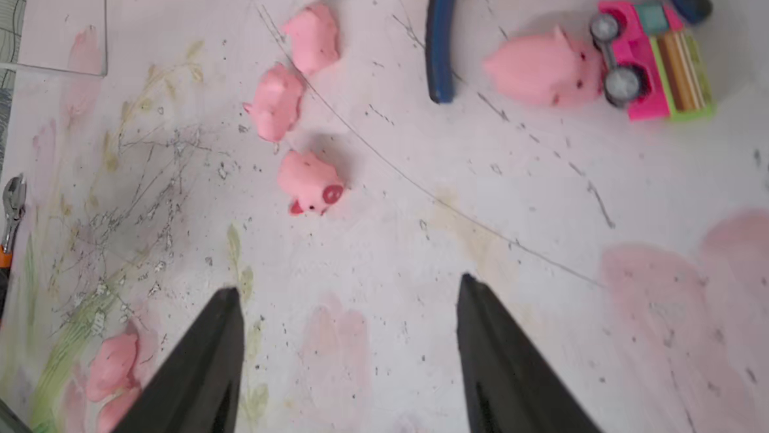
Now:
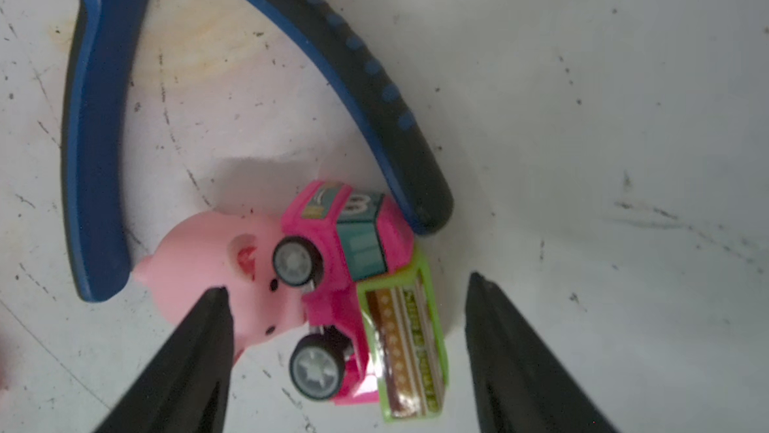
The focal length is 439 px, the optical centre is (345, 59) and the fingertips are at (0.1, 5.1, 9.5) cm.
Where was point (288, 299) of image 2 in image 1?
[591, 66]
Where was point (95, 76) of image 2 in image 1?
out of view
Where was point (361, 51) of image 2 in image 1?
out of view
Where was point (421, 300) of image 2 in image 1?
[695, 48]
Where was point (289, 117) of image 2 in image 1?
out of view
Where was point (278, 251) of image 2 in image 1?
[593, 22]
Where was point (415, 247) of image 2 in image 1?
[685, 30]
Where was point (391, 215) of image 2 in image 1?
[670, 7]
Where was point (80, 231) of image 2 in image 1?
[437, 55]
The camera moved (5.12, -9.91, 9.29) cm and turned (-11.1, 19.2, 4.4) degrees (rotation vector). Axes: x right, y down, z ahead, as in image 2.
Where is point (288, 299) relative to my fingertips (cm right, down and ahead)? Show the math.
In image 1: (591, 66)
Lens distortion: small
With the camera's turn undone = (591, 66) rotated by (11.1, -19.2, -4.4) degrees = (422, -28)
Disparity in y = -28 - 299 = -327 px
Pixels from centre = -28 - 59 = -87 px
Depth = (focal length × move down - pixels from centre × move ahead) / disparity = (439 × (-9.91) - (-87) × 9.29) / (-327) = (-4350.49 - (-808.23)) / (-327) = -3542.26 / (-327) = 10.8 cm
Right of the camera ≈ -1.4 cm
Down from the camera ≈ 5.5 cm
From the fingertips = (right, down, depth) - fingertips = (-1.4, 5.5, 10.8) - (0.1, 5.1, 9.5) = (-1.5, 0.4, 1.3) cm
Between the fingers? maybe
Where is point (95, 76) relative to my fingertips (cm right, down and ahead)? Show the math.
In image 1: out of view, so can't triangulate
Estimated depth ≈ 13.5 cm
Right of the camera = (x - centre x) × depth / focal length = (95 - 345) × 13.5 / 439 = -7.7 cm
Down from the camera = (y - centre y) × depth / focal length = (76 - 59) × 13.5 / 439 = 0.5 cm
From the fingertips = (right, down, depth) - fingertips = (-7.7, 0.5, 13.5) - (0.1, 5.1, 9.5) = (-7.8, -4.6, 4.0) cm
Between the fingers? no
